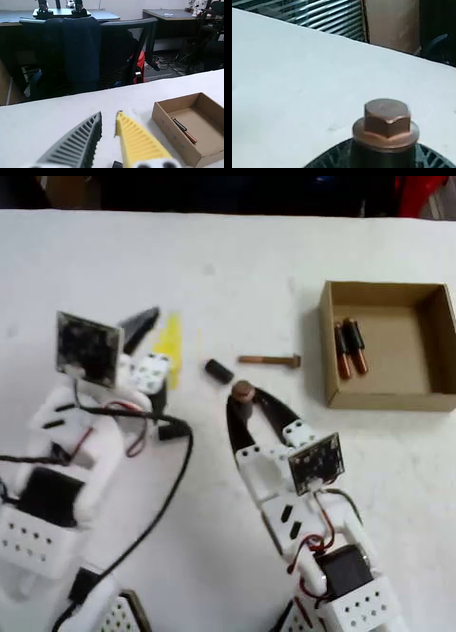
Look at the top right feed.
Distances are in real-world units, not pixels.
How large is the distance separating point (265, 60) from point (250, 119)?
0.127 meters

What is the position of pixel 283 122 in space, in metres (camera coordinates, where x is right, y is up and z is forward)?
(-0.057, -0.038, 0.359)

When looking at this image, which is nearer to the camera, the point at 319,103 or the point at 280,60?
the point at 319,103

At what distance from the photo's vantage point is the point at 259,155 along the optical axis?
0.319 m

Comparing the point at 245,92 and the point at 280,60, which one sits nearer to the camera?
the point at 245,92

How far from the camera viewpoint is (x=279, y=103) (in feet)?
1.273

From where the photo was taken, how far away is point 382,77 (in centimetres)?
43.3

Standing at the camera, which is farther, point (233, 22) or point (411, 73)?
point (233, 22)

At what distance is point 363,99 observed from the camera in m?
0.393

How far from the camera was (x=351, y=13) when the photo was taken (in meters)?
1.417

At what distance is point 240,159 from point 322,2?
1.050 metres

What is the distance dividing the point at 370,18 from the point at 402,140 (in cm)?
139.7

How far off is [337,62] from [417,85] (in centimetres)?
11.0

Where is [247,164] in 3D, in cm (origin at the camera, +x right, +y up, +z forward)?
(-7.8, -6.6, 31.0)

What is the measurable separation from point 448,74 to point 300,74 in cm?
18.2

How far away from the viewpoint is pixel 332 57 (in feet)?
1.580

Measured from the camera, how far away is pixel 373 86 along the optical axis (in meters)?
0.416

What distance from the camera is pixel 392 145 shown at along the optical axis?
0.112 metres

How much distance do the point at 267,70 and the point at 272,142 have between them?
0.459ft

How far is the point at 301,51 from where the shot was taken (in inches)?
19.52

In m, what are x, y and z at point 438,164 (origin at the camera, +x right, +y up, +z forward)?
(0.031, -0.026, 0.114)

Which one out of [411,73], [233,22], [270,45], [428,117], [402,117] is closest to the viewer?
[402,117]

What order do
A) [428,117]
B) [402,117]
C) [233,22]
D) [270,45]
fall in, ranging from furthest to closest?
[233,22]
[270,45]
[428,117]
[402,117]
